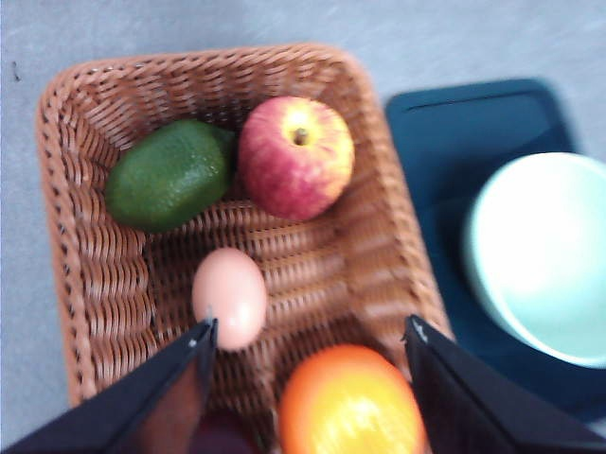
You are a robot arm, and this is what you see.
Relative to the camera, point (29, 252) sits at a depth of 10.9 in.
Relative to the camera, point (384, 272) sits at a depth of 10.6 in.
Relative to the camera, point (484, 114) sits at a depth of 14.0 in.
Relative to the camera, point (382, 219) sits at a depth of 10.5 in.
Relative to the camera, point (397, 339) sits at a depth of 10.5 in.
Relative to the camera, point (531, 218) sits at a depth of 13.0 in.
